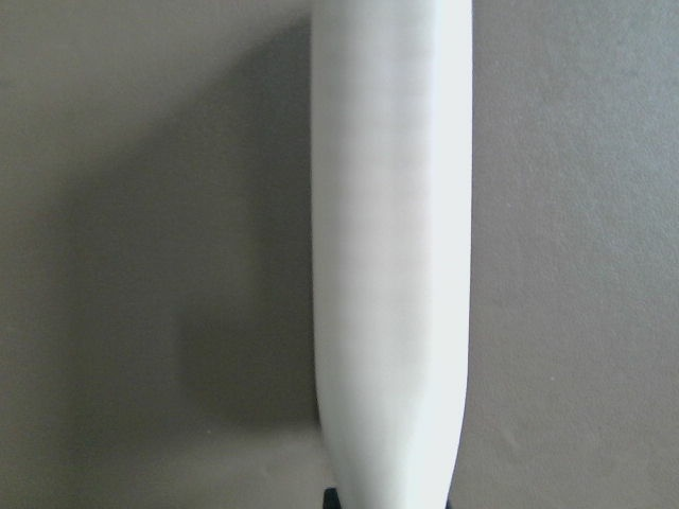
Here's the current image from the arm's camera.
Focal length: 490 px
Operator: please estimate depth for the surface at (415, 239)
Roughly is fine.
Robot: About 140 millimetres.
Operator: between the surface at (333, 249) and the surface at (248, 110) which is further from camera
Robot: The surface at (248, 110).
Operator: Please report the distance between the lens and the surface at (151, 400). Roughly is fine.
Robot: About 187 millimetres.
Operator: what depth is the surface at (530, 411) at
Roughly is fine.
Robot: About 182 millimetres.
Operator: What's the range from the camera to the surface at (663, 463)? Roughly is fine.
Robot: About 181 millimetres.
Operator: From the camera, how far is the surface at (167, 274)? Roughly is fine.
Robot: About 185 millimetres.
